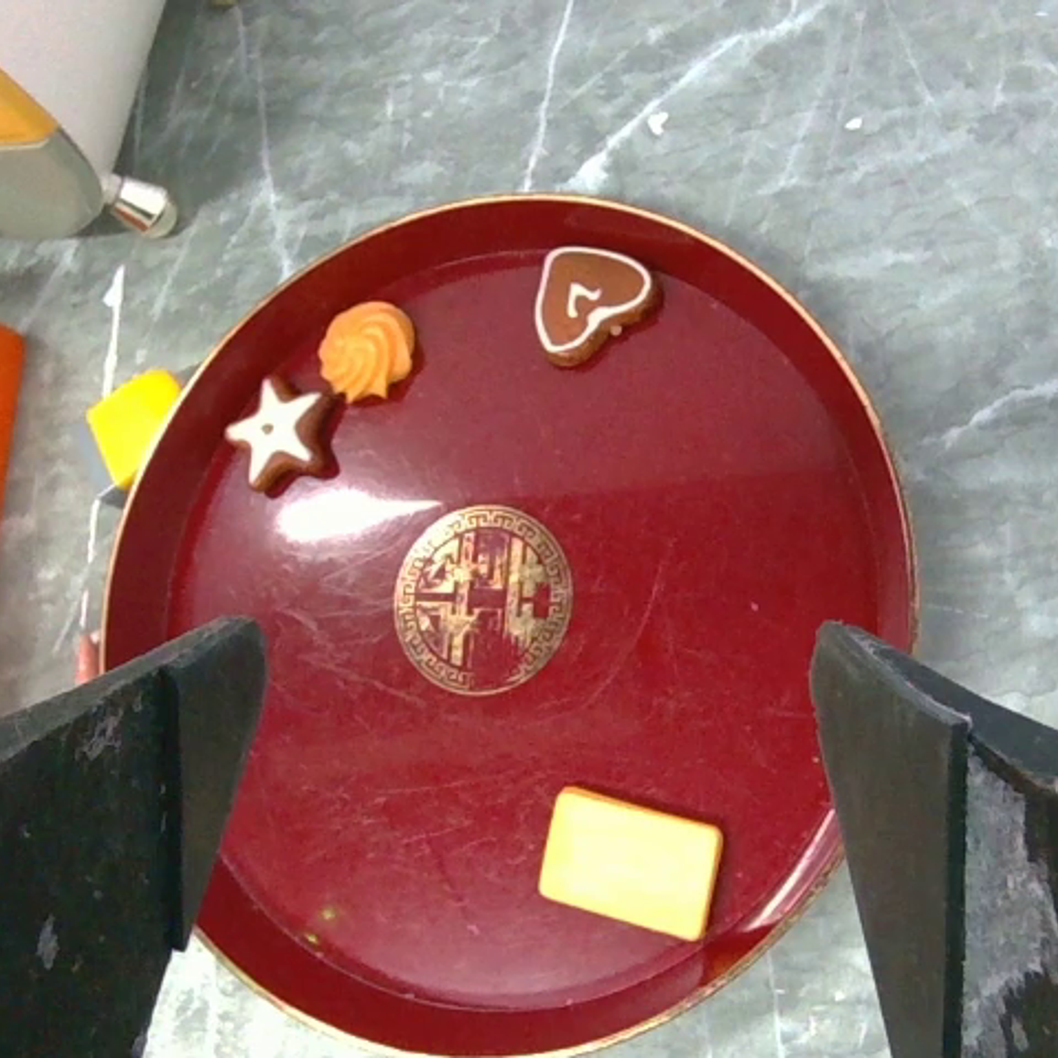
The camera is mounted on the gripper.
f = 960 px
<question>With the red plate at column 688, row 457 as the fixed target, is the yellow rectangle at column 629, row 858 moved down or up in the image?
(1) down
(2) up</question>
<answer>2</answer>
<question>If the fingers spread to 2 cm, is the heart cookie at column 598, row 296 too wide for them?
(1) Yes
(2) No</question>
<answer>1</answer>
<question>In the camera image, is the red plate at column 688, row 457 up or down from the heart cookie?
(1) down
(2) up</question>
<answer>1</answer>
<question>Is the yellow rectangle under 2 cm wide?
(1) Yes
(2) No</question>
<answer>2</answer>
